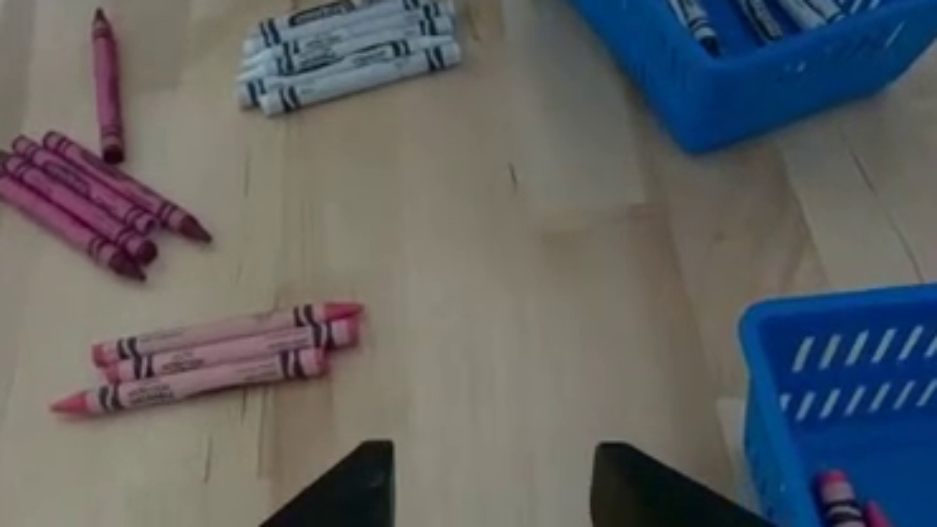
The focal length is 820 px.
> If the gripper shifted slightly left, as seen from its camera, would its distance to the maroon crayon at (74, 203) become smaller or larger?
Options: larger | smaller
smaller
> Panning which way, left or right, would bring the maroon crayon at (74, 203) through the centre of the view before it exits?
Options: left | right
left
